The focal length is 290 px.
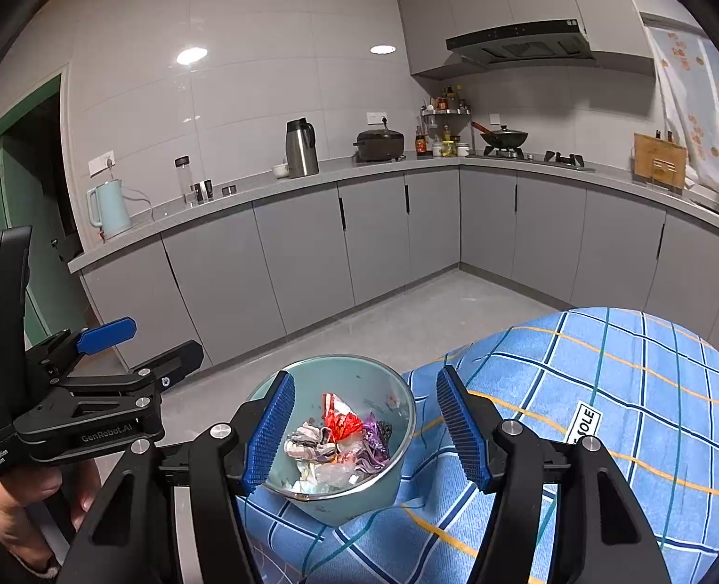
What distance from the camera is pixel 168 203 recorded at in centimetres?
132.8

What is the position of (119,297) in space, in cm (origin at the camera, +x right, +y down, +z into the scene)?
(-95.8, 1.4, 87.1)

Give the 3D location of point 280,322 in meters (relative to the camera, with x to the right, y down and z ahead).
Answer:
(-0.373, 0.141, 1.341)

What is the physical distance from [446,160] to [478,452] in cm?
171.7

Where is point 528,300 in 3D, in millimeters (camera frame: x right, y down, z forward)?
(990, 47, 1507)

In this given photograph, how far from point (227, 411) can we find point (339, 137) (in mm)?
1715

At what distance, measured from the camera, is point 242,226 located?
3.548 ft

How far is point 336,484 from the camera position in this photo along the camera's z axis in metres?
0.279

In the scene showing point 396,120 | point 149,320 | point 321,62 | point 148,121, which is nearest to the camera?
point 149,320

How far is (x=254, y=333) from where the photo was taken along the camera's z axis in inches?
50.61

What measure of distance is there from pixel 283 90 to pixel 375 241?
43.85 inches

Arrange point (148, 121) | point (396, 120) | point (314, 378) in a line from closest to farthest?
point (314, 378) < point (148, 121) < point (396, 120)

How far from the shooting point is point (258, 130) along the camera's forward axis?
57.17 inches

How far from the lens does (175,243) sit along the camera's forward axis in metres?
0.947

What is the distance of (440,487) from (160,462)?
9.01 inches

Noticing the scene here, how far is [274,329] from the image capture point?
1.335 metres

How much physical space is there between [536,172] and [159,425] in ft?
5.306

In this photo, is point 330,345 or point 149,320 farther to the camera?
point 330,345

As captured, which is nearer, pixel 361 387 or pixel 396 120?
pixel 361 387

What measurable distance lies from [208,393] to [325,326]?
694mm

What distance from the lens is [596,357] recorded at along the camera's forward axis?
29.3cm

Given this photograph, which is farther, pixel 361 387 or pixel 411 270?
pixel 411 270

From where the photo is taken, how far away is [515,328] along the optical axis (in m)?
0.395
